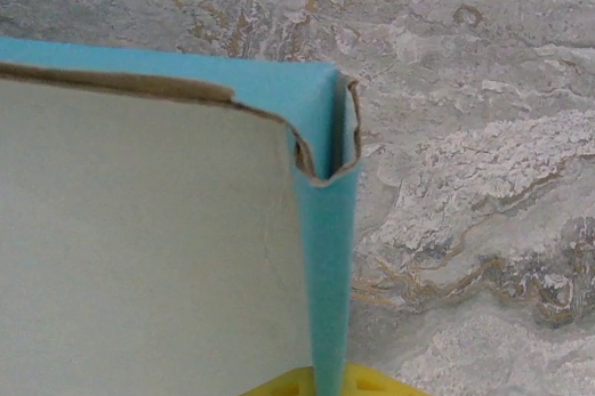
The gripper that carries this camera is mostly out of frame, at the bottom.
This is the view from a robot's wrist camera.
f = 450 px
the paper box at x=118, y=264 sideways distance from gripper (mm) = 63 to the left
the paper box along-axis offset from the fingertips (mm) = 48
